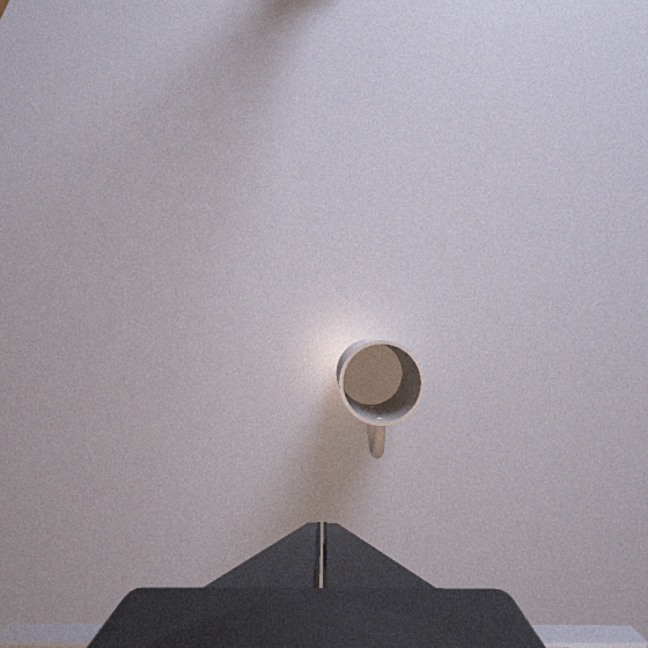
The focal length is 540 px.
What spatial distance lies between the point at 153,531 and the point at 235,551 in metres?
0.086

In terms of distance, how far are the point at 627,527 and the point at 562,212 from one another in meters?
0.326

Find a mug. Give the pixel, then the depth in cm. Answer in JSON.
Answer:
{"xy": [380, 385], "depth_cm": 54.8}

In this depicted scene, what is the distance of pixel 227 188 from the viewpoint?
1.821 feet

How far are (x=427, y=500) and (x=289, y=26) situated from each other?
19.87 inches

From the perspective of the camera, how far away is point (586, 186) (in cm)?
55.5

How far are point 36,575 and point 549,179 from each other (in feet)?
2.157

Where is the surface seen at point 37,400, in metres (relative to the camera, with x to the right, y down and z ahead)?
(-0.291, 0.078, 0.552)

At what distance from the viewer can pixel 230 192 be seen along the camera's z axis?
1.821 ft

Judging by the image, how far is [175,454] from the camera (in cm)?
55.1

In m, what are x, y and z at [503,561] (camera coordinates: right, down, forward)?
(0.182, 0.240, 0.548)

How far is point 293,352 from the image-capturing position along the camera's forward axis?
552 millimetres

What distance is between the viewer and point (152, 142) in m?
0.556

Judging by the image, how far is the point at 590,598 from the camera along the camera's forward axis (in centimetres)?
54.8

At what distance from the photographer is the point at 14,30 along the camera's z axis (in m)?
0.558
